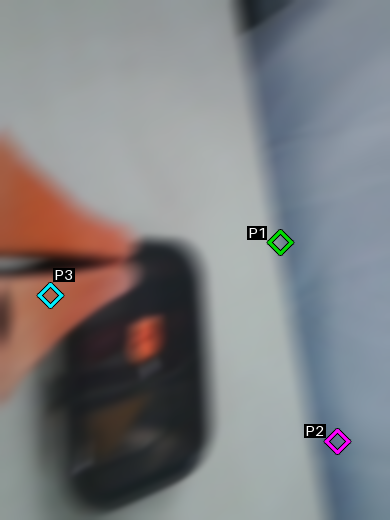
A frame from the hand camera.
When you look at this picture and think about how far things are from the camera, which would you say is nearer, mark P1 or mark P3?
mark P3
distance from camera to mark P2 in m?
roughly 0.756 m
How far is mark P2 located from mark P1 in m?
roughly 0.335 m
